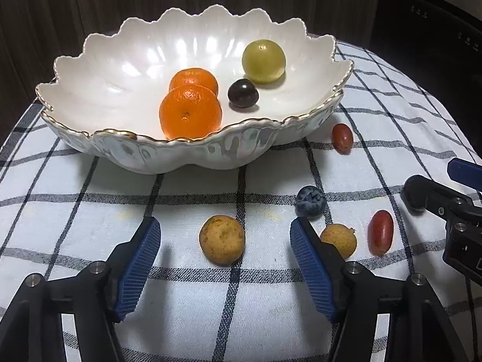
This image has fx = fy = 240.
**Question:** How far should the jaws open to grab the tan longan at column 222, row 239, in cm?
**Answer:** 2.5

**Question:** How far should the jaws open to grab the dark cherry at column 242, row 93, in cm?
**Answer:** 2.7

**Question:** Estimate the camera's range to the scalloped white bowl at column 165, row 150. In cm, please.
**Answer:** 11.2

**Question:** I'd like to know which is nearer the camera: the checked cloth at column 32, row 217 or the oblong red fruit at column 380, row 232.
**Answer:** oblong red fruit

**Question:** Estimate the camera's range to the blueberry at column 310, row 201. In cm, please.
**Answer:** 14.2

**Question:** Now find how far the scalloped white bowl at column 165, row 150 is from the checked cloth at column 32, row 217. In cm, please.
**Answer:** 13.9

